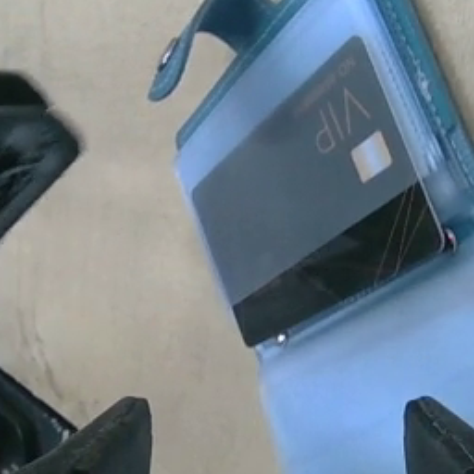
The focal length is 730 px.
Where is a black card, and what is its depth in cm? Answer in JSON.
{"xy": [313, 213], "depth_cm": 18.8}
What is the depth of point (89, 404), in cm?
36.2
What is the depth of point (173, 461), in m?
0.305
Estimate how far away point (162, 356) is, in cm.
29.5
